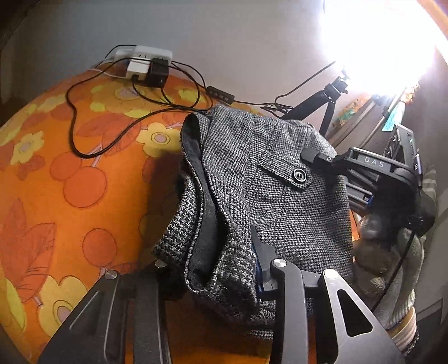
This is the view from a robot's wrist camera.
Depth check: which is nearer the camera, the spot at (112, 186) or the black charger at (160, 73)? The spot at (112, 186).
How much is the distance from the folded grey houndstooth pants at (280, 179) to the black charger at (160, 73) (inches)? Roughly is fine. 12 in.
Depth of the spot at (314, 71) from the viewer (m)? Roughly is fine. 0.32 m.
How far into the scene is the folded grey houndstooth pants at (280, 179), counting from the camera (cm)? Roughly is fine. 17 cm.
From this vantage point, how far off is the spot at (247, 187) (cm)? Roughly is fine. 16 cm.
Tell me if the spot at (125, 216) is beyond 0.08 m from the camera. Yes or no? Yes.
